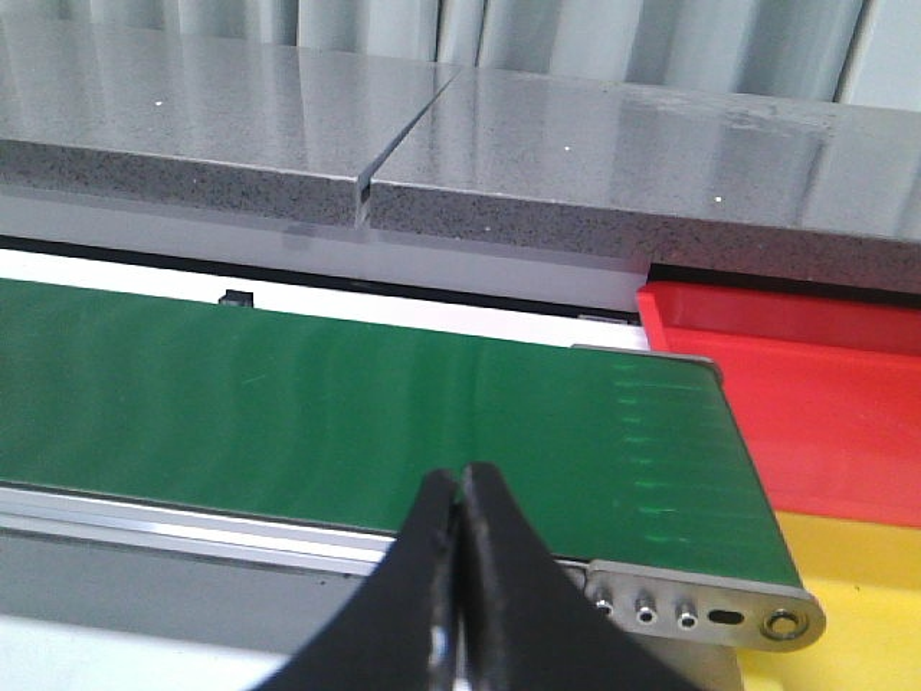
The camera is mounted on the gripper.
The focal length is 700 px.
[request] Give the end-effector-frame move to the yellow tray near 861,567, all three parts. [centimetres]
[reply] 18.5 right, 14.7 down, 16.8 forward
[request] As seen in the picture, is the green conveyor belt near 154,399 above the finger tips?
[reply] yes
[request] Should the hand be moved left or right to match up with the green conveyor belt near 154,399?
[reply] left
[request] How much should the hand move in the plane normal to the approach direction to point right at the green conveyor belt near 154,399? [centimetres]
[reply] 13.4 left, 6.7 down
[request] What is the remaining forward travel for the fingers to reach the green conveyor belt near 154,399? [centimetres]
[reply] 18.4
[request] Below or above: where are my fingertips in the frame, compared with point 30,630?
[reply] above
